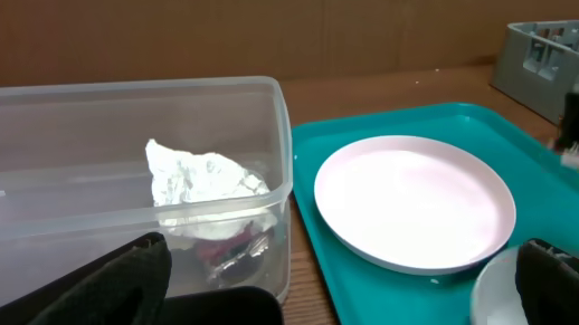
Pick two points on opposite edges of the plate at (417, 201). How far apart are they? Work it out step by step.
Physical size ≈ 18.3 cm
Edge pixels: (314, 185), (514, 225)
Apparent size = √((514 - 314)² + (225 - 185)²) = 204 px
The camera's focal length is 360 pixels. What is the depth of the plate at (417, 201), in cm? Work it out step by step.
Depth = focal length · physical size / apparent size = 360 · 18.3 / 204 = 32.3 cm
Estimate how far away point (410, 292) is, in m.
0.27
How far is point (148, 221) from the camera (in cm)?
19.3
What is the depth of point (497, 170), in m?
0.41
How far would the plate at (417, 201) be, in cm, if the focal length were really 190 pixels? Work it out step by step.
Depth = focal length · physical size / apparent size = 190 · 18.3 / 204 = 17.0 cm
